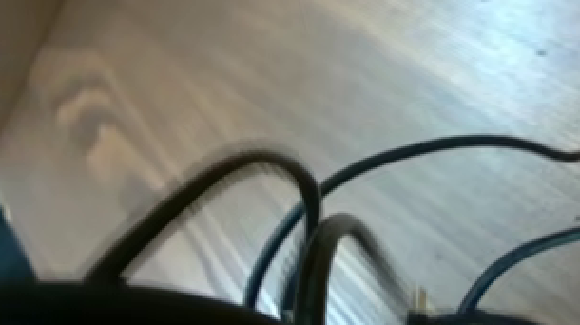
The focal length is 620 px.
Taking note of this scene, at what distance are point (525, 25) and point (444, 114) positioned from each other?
0.078 m

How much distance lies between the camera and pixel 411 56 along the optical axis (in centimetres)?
43.2

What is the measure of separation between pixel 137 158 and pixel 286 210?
20.9 centimetres

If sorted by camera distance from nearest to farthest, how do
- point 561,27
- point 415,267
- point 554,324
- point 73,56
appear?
1. point 554,324
2. point 561,27
3. point 415,267
4. point 73,56

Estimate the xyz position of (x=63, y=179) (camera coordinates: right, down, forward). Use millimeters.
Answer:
(-250, 18, 720)

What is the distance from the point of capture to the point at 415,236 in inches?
16.00

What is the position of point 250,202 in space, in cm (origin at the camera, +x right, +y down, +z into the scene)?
(-3.1, 3.2, 51.6)

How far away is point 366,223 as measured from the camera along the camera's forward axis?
17.12 inches

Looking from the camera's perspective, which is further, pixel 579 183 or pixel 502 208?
pixel 502 208

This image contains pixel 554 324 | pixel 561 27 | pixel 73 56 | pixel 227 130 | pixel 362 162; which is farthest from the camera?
pixel 73 56

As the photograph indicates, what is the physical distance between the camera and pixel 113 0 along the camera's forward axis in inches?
28.40

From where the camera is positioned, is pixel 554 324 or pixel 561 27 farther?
pixel 561 27

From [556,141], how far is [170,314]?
1.080 feet

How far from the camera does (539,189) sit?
0.355 meters

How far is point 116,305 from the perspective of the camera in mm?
73

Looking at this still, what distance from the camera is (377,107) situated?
445mm

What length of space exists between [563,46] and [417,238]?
6.05 inches

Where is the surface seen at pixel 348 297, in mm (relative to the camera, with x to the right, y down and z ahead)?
(43, 94, 434)

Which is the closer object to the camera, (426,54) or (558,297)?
(558,297)

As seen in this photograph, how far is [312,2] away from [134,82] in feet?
0.795

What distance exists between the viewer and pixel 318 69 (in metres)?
0.490

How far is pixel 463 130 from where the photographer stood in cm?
39.6

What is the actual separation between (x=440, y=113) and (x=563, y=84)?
0.084 m
